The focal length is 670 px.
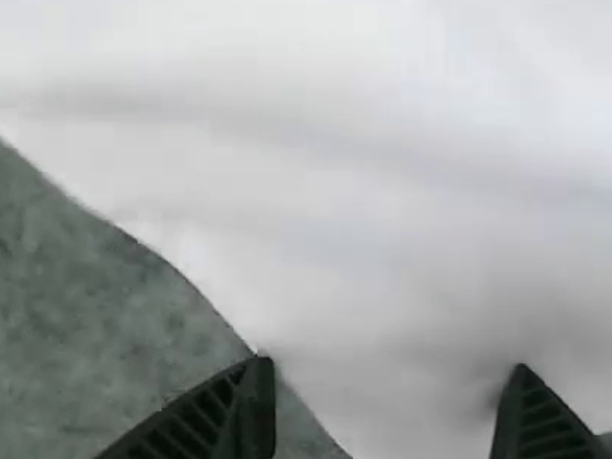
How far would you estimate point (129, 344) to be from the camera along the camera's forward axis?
5.45 inches

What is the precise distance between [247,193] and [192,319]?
3.1cm

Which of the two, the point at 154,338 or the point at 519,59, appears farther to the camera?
the point at 154,338

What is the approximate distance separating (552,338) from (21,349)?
10.9 centimetres

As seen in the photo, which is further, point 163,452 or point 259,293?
point 259,293

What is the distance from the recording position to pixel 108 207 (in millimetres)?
123

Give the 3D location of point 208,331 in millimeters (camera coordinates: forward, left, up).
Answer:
(131, 19, -20)

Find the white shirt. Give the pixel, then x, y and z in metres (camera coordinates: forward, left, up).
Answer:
(425, 284), at (0.115, -0.021, -0.010)

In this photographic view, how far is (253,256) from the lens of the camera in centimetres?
12.1

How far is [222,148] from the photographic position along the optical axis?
0.112m

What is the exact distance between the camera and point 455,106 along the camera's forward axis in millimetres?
100

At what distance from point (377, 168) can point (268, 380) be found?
1.87 inches

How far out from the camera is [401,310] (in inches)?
4.68

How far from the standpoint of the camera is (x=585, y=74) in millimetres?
94

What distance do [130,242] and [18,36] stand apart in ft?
0.127

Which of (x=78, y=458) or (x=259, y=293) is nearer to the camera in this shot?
(x=259, y=293)

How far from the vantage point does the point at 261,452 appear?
0.120 m

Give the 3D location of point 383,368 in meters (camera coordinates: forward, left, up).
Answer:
(0.126, -0.015, -0.026)
